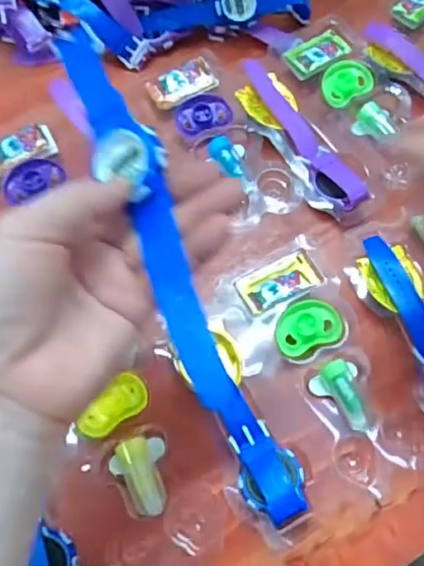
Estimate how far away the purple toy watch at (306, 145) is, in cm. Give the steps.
Endpoints: (243, 64), (363, 201)
Actual size ≈ 14.2 cm
Apparent size = √((363 - 243)² + (201 - 64)²) = 182 px
Focal length ≈ 560 px
Depth = focal length × actual size / apparent size = 560 × 14.2 / 182 = 43.7 cm
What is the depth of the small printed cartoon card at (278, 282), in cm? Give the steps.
Endpoints: (242, 300), (314, 264)
Actual size ≈ 5.7 cm
Apparent size = √((314 - 242)² + (300 - 264)²) = 80 px
Depth = focal length × actual size / apparent size = 560 × 5.7 / 80 = 39.9 cm
